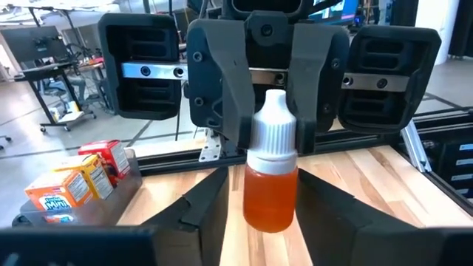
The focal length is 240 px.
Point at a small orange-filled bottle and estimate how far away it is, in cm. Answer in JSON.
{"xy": [270, 191], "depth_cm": 7.4}
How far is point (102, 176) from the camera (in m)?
0.460
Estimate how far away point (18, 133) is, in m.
3.871
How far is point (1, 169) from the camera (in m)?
2.770
